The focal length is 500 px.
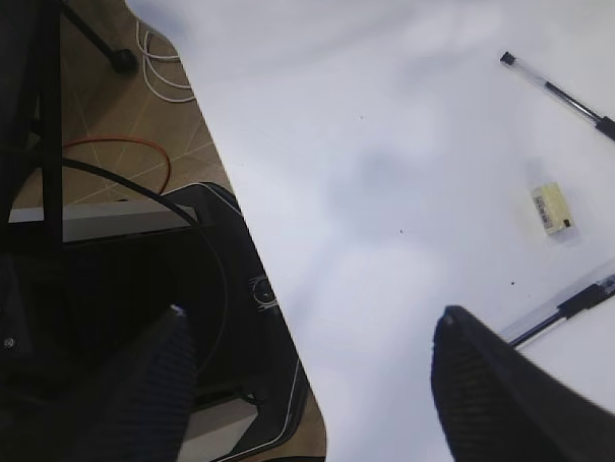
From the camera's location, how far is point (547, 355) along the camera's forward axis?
0.338 m

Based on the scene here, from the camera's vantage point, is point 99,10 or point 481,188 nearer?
point 481,188

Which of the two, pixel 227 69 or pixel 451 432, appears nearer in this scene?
pixel 451 432

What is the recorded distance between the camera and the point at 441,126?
14.59 inches

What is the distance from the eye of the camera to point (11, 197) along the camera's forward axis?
1.535 feet

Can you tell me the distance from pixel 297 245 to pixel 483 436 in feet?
0.930

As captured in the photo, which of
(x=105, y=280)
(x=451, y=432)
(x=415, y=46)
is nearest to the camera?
(x=451, y=432)

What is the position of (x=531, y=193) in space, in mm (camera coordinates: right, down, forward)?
(160, -27, 355)

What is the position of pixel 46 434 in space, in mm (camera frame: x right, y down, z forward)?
(-36, 28, 71)

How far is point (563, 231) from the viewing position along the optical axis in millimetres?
349

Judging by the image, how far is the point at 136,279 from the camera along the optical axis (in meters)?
0.649

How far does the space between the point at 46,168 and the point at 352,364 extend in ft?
1.197

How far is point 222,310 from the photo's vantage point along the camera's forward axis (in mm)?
772

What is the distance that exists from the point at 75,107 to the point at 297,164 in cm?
112.2

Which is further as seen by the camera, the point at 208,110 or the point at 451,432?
the point at 208,110

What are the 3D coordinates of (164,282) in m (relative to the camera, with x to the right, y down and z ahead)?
(-0.196, 0.070, 0.691)

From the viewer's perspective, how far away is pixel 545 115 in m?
0.363

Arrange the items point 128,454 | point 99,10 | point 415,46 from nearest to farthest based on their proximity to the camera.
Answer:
point 128,454 → point 415,46 → point 99,10

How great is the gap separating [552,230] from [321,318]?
6.66 inches

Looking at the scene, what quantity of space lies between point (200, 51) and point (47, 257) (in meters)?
0.291

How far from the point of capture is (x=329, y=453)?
0.345 meters

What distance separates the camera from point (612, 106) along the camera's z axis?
35.8 centimetres

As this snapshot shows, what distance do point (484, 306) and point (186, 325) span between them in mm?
282
